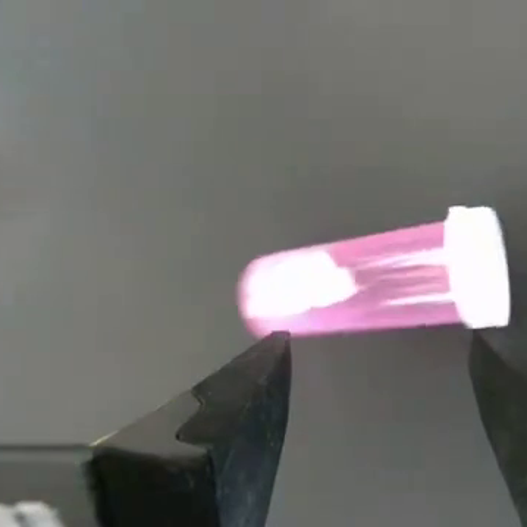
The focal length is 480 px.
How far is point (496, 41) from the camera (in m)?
0.116
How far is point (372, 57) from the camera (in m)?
0.130
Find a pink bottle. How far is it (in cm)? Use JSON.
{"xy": [417, 276], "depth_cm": 10.5}
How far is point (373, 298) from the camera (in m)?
0.110
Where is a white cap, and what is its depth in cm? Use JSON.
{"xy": [473, 241], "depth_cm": 10.1}
